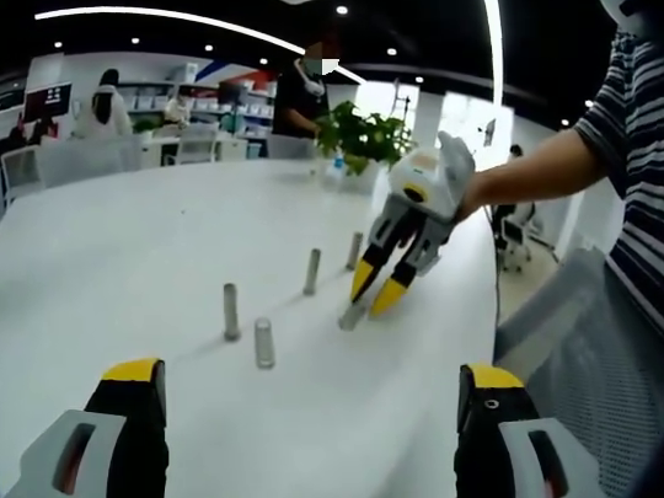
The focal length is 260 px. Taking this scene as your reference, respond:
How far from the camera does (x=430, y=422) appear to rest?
17.1 centimetres

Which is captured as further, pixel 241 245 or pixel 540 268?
pixel 540 268

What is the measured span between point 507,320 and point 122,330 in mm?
470

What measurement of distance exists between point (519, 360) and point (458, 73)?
5023 millimetres

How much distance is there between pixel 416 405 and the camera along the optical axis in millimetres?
187

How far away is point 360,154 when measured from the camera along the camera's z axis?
0.875 metres

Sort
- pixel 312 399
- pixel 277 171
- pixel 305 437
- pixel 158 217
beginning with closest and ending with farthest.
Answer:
pixel 305 437, pixel 312 399, pixel 158 217, pixel 277 171

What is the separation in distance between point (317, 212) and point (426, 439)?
53.4 centimetres

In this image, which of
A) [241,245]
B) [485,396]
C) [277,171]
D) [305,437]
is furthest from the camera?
[277,171]

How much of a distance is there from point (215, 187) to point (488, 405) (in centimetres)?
77.7

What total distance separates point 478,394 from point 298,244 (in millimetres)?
385

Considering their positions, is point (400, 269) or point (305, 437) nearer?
point (305, 437)

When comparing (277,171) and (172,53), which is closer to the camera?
(277,171)

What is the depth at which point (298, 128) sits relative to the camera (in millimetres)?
1378

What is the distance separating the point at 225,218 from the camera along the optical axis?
1.613 ft

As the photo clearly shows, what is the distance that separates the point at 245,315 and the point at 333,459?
17.0 centimetres

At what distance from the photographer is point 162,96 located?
3.237m

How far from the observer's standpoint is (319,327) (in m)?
0.263

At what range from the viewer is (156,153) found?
210.5 centimetres

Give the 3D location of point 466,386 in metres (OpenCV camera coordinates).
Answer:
(0.056, 0.056, 0.085)

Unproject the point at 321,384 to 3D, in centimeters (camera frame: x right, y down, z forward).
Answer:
(-0.8, 11.4, 19.8)

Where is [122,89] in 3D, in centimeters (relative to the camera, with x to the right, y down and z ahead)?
(-343.4, -266.3, 262.0)

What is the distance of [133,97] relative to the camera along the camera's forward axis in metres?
2.842
